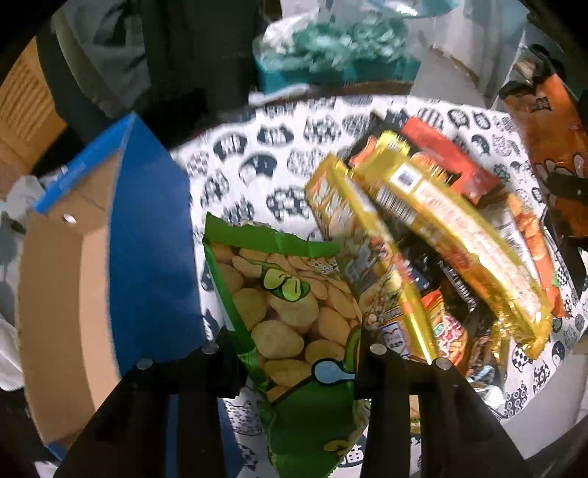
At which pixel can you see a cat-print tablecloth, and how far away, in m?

<257, 166>, 0.207 meters

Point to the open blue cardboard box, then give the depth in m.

<147, 257>, 0.124 meters

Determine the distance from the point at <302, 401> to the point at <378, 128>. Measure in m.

About 0.208 meters apart.

